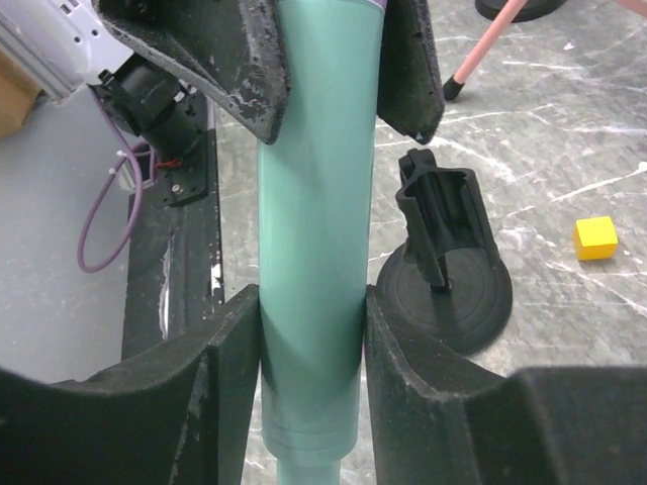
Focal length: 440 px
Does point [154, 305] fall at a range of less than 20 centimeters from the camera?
nope

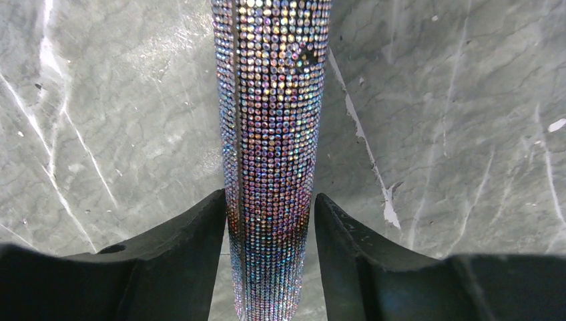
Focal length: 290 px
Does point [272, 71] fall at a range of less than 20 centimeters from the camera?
yep

